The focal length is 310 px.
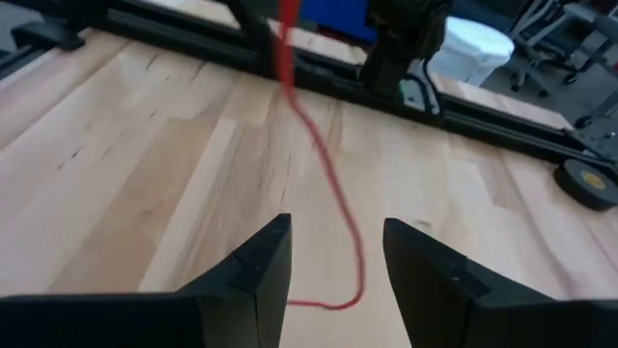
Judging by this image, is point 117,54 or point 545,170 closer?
point 117,54

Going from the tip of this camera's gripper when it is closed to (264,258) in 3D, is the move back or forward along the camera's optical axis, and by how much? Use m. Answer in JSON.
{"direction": "back", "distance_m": 0.037}

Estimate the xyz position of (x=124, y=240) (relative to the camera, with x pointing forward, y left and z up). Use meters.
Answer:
(0.206, 0.124, -0.043)

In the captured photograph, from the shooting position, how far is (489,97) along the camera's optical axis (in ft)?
1.802

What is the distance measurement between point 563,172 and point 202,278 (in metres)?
0.499

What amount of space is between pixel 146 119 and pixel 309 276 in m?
0.205

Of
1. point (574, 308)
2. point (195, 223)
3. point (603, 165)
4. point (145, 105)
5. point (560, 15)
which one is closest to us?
point (574, 308)

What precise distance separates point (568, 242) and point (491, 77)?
305.2 centimetres

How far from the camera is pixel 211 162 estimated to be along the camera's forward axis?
10.70 inches

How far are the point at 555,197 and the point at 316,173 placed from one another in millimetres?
317

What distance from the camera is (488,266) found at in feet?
0.917

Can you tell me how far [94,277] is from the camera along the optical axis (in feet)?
0.609

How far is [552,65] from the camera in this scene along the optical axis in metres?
3.352

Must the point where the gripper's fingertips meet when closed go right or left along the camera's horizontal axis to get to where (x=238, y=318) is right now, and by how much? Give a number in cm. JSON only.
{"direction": "left", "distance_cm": 2.2}

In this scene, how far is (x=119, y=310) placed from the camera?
34 millimetres

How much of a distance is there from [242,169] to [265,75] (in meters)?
0.161

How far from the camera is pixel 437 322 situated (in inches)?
2.75

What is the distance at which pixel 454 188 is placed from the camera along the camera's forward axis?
342 millimetres

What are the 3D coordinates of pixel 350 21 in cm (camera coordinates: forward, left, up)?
(161.6, -20.6, 80.0)

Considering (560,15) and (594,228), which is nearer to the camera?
(594,228)

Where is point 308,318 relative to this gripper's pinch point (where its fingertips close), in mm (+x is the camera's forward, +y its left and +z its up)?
(95, 12, -75)

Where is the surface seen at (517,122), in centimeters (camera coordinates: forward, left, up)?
(46.3, -30.9, 8.0)

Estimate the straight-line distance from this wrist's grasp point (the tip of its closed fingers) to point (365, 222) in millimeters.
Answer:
170

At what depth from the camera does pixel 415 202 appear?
0.310 m

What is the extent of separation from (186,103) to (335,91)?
0.180m

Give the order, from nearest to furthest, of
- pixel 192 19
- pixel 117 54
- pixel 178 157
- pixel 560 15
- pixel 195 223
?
pixel 195 223
pixel 178 157
pixel 117 54
pixel 192 19
pixel 560 15
